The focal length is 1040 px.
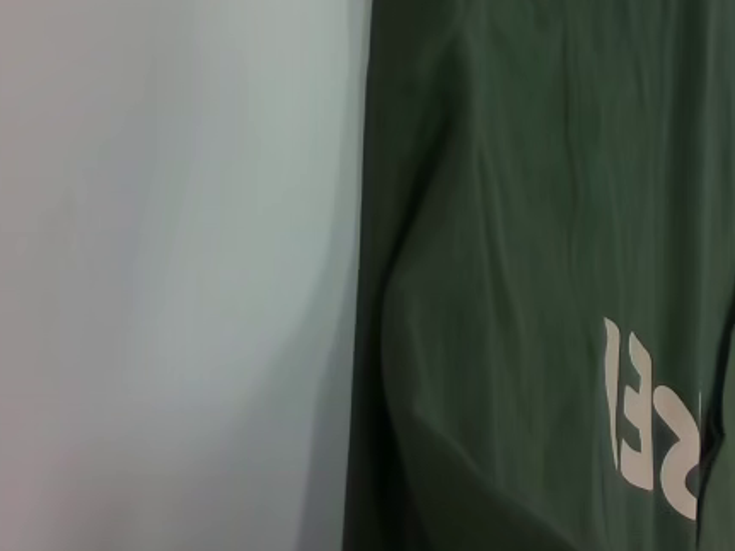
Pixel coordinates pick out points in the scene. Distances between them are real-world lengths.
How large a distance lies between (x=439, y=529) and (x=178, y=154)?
0.087 metres

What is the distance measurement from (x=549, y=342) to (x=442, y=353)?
0.277 ft

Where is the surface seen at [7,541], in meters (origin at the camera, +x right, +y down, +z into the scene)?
(-0.049, 0.036, 0.146)

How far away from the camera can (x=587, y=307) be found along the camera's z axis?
1.067 ft

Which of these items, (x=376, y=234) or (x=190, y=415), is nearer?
(x=190, y=415)

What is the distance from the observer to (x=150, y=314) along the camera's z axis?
0.563 feet

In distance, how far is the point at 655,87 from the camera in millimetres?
422

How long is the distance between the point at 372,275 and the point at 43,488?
9.5cm

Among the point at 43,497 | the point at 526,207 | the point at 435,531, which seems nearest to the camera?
the point at 43,497

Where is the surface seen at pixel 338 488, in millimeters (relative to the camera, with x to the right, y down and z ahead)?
(-6, 43, 213)

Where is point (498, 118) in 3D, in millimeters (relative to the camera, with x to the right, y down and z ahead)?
(35, -42, 276)

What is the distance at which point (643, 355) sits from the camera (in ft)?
1.271

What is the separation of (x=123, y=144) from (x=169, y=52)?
0.021 meters

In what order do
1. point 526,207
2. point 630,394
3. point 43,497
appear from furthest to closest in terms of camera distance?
point 630,394
point 526,207
point 43,497

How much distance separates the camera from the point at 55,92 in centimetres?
15.8

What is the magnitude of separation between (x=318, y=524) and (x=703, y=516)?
10.19 inches

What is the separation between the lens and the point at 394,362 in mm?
211

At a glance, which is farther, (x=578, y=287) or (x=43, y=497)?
(x=578, y=287)

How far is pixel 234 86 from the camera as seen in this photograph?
0.635 ft

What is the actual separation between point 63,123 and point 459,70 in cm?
10.5

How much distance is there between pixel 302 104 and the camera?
0.695 ft

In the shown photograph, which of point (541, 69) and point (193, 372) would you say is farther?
point (541, 69)

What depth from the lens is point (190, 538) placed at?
0.176 meters
